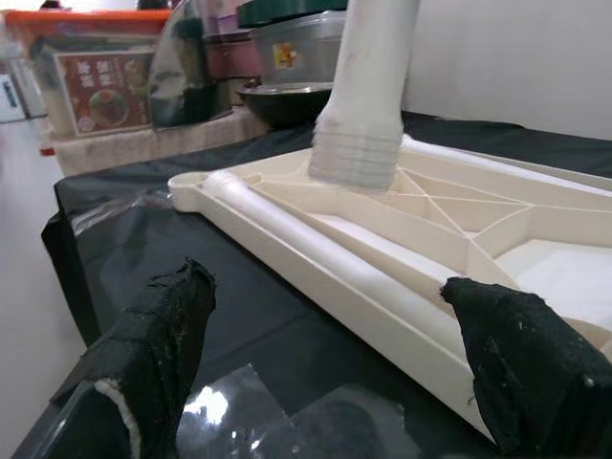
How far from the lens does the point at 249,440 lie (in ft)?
0.672

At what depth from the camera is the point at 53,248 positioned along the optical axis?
28.39 inches

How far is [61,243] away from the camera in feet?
2.337

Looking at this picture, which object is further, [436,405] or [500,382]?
[436,405]

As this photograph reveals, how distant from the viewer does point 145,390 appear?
66 mm

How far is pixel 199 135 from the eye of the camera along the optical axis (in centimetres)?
108.4

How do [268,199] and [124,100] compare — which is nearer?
[268,199]

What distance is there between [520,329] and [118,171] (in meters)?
0.724

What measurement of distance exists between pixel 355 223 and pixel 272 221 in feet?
0.347

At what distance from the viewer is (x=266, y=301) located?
1.028 feet

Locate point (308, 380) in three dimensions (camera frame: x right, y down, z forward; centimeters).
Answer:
(0.0, 9.2, 23.8)

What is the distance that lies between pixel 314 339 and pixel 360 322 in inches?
1.34

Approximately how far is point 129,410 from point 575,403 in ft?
0.229

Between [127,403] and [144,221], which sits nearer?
[127,403]

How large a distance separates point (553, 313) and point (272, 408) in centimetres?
18.3

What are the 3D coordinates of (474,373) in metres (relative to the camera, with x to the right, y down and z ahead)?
(0.038, 0.033, 0.089)

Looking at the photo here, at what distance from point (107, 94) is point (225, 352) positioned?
3.044 feet

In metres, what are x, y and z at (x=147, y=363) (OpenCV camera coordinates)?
(-0.027, 0.023, 0.066)

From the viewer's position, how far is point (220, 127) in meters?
1.109

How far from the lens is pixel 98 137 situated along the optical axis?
0.978 meters

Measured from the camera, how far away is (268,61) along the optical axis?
992mm

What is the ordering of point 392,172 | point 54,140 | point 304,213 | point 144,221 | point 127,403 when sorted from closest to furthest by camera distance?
point 127,403 → point 392,172 → point 304,213 → point 144,221 → point 54,140

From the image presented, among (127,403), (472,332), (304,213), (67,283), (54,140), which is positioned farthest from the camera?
(54,140)
